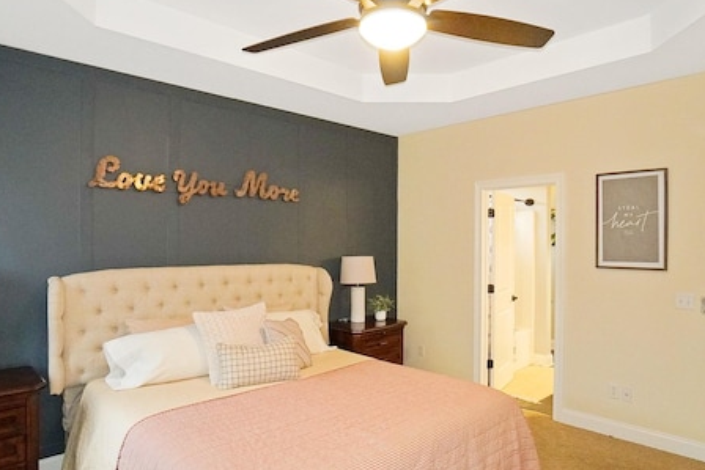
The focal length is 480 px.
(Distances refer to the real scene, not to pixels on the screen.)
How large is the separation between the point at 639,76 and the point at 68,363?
4210mm

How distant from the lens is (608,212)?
146 inches

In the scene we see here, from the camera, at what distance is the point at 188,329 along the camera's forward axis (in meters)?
3.07

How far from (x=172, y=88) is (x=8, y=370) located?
210 centimetres

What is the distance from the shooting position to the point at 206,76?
3361 millimetres

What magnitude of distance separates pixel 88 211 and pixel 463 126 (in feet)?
10.8

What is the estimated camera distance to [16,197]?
2.94 m

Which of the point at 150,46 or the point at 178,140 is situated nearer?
the point at 150,46

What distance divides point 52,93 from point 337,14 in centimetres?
187

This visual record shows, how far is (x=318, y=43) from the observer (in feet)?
10.9

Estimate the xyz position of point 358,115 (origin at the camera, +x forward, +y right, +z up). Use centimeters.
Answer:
(441, 6, 111)

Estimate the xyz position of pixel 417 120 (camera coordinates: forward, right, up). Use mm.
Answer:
(4570, 632, 1110)

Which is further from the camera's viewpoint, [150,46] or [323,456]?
[150,46]

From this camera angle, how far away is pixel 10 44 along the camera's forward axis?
9.37ft

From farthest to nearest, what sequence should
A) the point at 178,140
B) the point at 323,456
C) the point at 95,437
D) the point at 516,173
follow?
1. the point at 516,173
2. the point at 178,140
3. the point at 95,437
4. the point at 323,456

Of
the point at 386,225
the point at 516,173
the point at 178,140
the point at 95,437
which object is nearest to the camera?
the point at 95,437

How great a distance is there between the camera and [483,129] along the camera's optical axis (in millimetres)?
4482

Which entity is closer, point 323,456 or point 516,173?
point 323,456

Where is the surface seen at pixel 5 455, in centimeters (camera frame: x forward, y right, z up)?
(255, -178, -112)

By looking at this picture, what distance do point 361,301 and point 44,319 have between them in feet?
8.26

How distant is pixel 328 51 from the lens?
3.48m

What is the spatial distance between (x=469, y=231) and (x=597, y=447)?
202 centimetres

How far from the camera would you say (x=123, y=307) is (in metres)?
3.20
